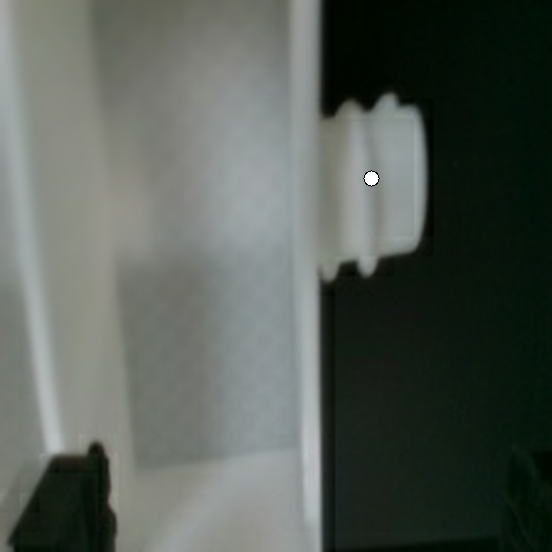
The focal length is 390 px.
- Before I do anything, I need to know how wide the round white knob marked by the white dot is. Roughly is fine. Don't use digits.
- twenty-seven millimetres
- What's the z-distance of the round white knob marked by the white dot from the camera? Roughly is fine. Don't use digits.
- ninety-three millimetres
